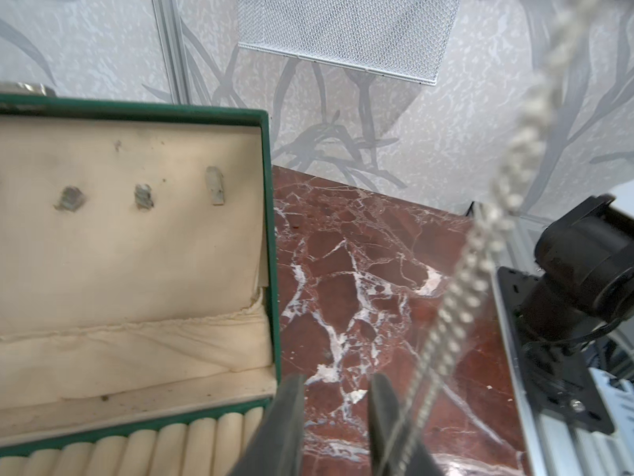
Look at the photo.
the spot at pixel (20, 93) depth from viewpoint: 0.129 m
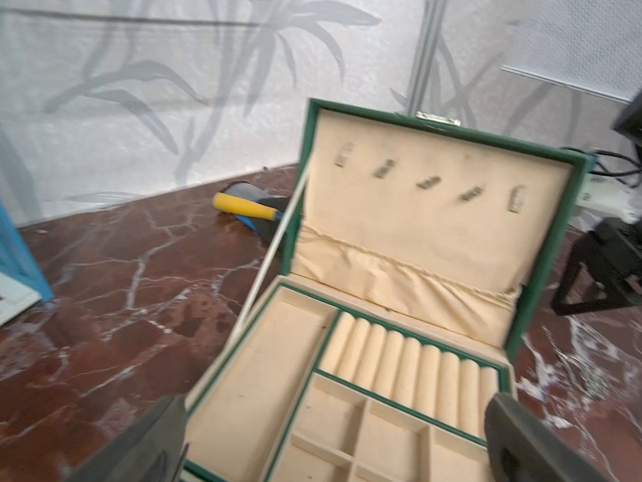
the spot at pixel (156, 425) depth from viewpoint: 0.085 m
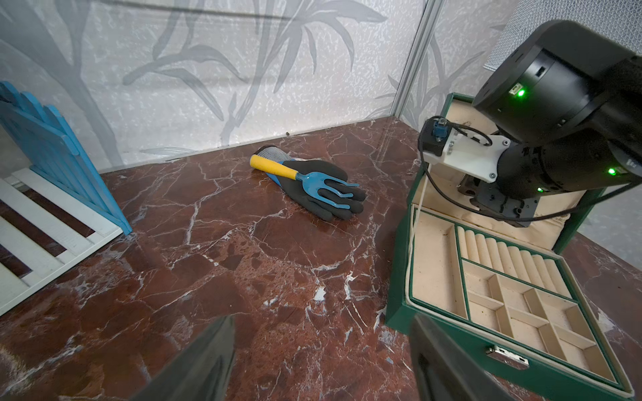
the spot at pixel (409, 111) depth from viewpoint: 0.800 m
